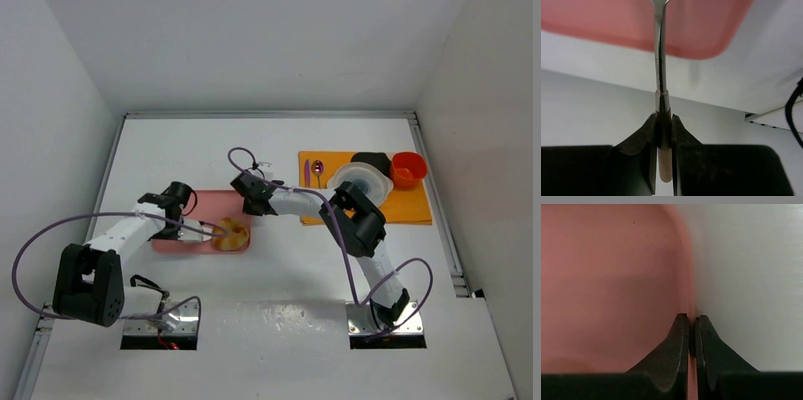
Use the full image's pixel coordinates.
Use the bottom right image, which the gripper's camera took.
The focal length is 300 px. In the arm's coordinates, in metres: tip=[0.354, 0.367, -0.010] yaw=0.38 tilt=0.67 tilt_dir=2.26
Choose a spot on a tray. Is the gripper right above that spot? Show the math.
Tray: at (565, 267)
Where the gripper would land: (694, 319)
Error right in the image ≈ -0.066 m
Error up in the image ≈ 0.026 m
Image right, in the arm's axes = (cos(yaw), sin(yaw)) = (cos(0.38), sin(0.38)) = (0.929, 0.371)
Image up, in the arm's axes = (-sin(yaw), cos(yaw)) = (-0.371, 0.929)
Move = error right × image right + error up × image up = -0.066 × (0.929, 0.371) + 0.026 × (-0.371, 0.929) = (-0.071, 0.000) m
Goal = tip + move = (0.354, 0.367) + (-0.071, 0.000) = (0.283, 0.367) m
Length of the move = √((-0.071)² + 0.000²) = 0.071 m
Lined up (within 0.02 m)? 0.071 ≥ 0.02, so no
